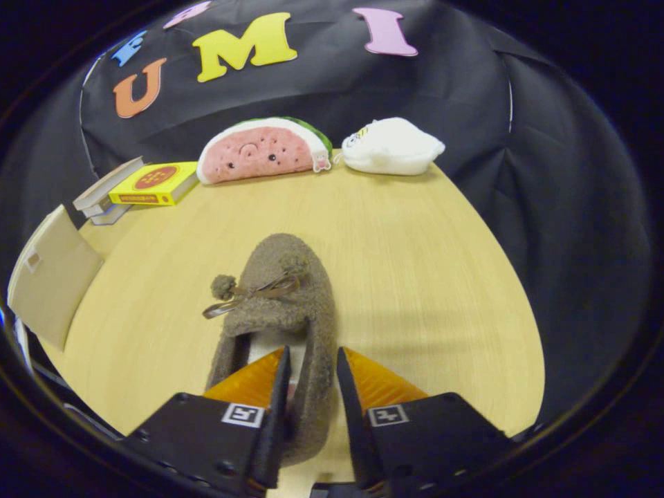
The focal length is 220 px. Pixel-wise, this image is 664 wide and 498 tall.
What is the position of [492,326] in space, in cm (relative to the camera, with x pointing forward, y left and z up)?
(19.4, -19.0, -10.2)

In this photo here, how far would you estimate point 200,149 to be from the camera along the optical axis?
64.1cm

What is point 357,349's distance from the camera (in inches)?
7.49

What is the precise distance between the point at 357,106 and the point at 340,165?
29.8 cm

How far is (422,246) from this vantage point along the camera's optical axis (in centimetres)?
29.1

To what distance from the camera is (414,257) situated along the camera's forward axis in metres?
0.277

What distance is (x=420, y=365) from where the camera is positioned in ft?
0.566

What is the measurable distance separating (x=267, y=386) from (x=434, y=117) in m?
0.818

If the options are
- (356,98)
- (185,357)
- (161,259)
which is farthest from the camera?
(356,98)

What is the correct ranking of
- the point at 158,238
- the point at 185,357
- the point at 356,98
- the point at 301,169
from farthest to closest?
1. the point at 356,98
2. the point at 301,169
3. the point at 158,238
4. the point at 185,357

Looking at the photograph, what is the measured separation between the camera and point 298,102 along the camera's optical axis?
0.539 meters

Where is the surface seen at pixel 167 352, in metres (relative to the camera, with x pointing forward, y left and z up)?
(0.170, 0.183, -0.133)

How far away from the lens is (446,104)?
491 mm

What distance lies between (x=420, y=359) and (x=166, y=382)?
0.268 meters

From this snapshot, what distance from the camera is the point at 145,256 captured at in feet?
0.943

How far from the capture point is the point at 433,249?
0.287 m

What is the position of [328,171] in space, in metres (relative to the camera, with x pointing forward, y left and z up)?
(0.468, 0.006, 0.196)

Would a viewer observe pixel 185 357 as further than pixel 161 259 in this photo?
No

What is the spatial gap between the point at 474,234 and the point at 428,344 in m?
0.225

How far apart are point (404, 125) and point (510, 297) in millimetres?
394

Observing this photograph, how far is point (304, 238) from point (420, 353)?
22.2 cm

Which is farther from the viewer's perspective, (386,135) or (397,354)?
(386,135)

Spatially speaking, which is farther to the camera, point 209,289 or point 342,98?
point 342,98
